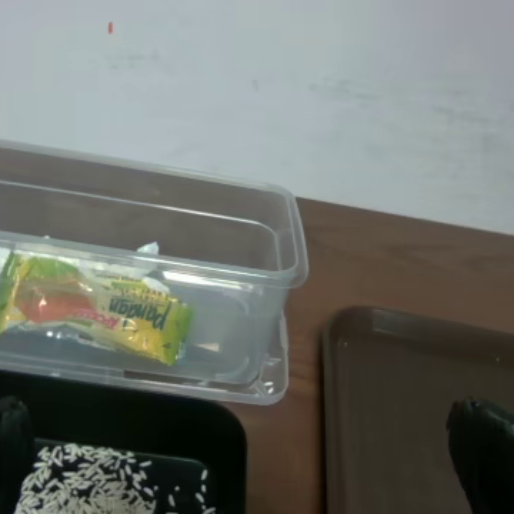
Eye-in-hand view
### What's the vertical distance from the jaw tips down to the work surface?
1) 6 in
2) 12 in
1)

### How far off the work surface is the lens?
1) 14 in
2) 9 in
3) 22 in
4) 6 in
2)

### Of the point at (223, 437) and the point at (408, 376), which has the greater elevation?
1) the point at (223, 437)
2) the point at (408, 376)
1)

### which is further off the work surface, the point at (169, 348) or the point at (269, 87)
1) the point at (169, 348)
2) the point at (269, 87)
2)

